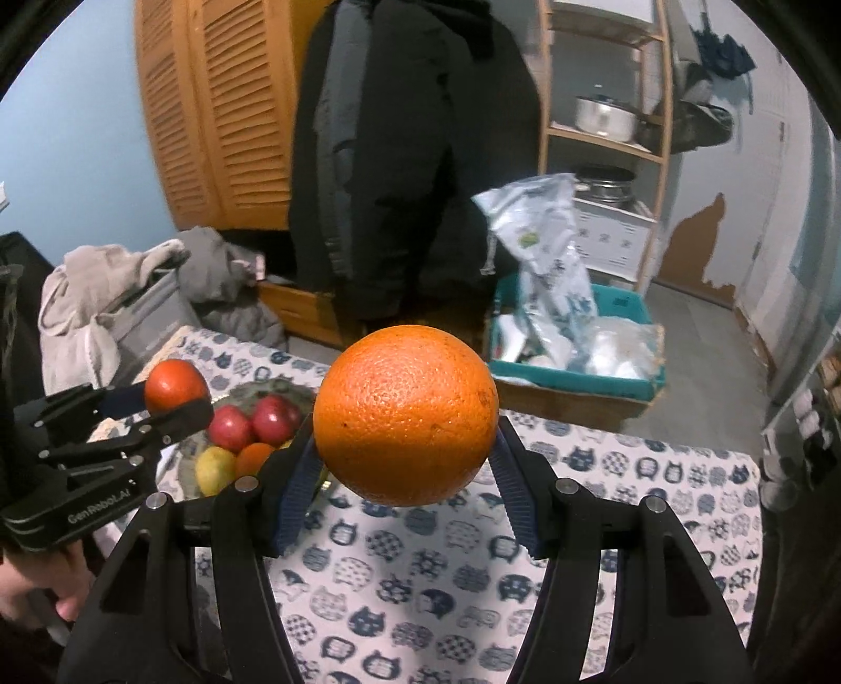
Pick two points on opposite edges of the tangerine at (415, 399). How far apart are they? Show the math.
Real span ~ 5.9 cm
Edges: (357, 493), (455, 337)
Apparent span = sqrt((455 - 357)**2 + (493 - 337)**2) = 184 px
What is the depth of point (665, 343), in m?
1.00
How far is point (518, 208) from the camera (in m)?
0.48
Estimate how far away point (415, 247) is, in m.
0.63
